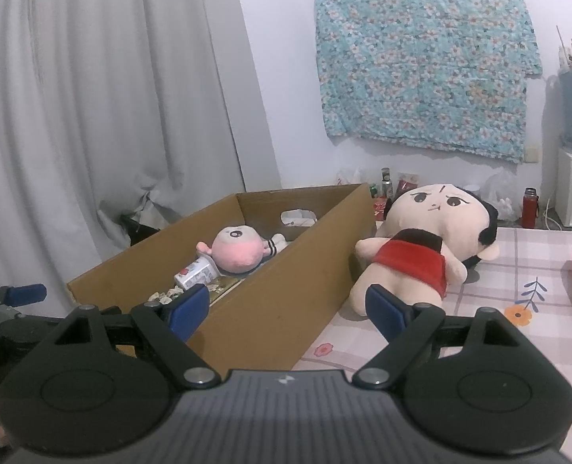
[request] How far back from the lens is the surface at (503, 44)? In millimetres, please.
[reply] approx. 916 millimetres
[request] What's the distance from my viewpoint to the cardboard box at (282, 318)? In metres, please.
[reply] approx. 0.243 metres
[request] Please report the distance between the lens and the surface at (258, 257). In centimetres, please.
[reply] approx. 43.7 centimetres
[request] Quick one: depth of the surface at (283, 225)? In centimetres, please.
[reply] approx. 51.7 centimetres
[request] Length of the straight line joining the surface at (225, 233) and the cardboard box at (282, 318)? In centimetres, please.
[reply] approx. 24.0 centimetres
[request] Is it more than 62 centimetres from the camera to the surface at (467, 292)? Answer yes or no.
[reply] no
